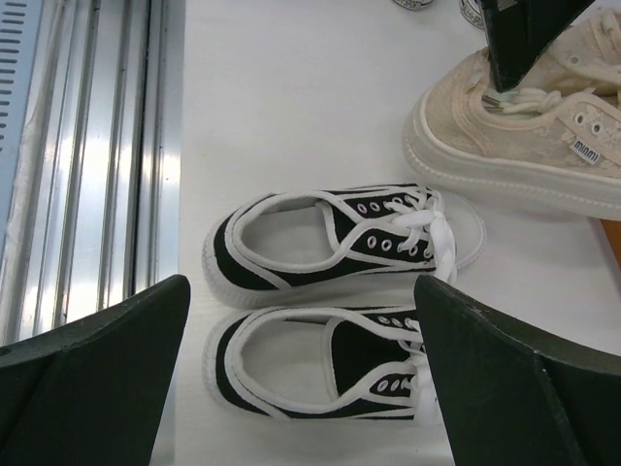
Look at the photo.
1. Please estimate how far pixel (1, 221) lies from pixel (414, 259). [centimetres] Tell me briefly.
The estimated distance from pixel (414, 259) to pixel (1, 221) is 32.7cm.
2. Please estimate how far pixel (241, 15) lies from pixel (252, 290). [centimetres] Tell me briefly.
The estimated distance from pixel (252, 290) to pixel (241, 15) is 30.8cm.
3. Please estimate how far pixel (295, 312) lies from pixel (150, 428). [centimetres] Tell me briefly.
The estimated distance from pixel (150, 428) to pixel (295, 312) is 13.4cm.
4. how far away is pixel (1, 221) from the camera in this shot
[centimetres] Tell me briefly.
The range from the camera to pixel (1, 221) is 29.8cm.
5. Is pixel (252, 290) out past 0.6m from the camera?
no
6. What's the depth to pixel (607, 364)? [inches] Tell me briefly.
Along the camera's viewing axis, pixel (607, 364) is 2.8in out.
